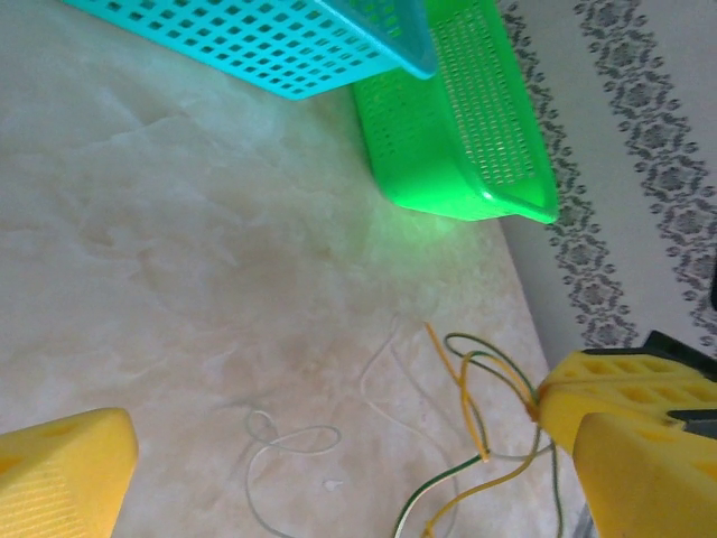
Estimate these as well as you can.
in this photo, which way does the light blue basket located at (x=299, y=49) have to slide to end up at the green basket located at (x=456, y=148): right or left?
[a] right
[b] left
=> a
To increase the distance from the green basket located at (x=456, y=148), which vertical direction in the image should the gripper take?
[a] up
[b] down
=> b
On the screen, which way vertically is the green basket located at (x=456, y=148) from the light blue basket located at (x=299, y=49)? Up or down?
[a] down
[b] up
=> a
